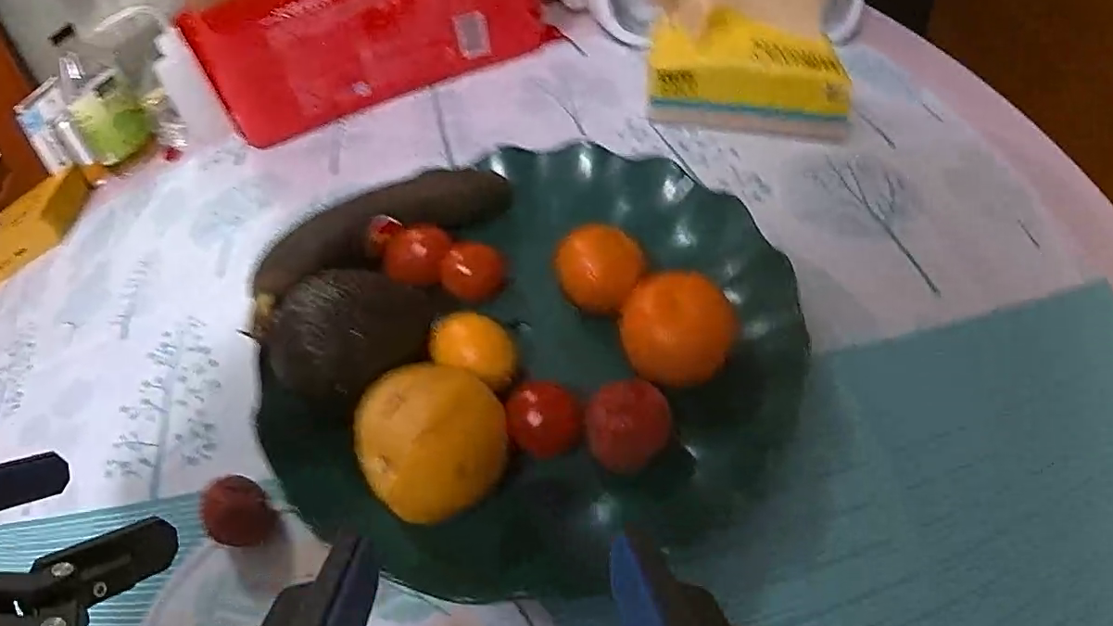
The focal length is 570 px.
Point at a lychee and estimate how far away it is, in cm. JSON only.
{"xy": [626, 421], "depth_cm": 19.0}
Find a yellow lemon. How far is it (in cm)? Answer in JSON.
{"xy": [431, 441], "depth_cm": 17.7}
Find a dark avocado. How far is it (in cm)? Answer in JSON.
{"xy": [343, 328], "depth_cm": 21.1}
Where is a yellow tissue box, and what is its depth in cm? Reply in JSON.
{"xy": [752, 70], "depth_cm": 28.0}
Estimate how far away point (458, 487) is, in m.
0.183
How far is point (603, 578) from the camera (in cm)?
16.7
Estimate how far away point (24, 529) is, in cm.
25.8
